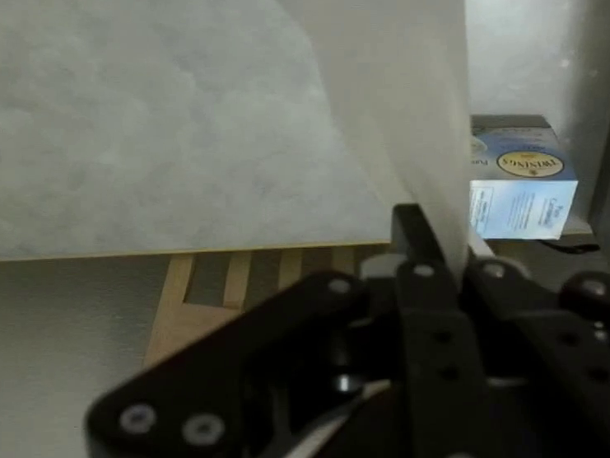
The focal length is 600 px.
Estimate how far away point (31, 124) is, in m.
0.59
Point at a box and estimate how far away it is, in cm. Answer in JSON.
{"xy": [524, 179], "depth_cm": 49.4}
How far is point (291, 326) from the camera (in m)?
0.11
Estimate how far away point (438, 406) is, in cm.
8.0
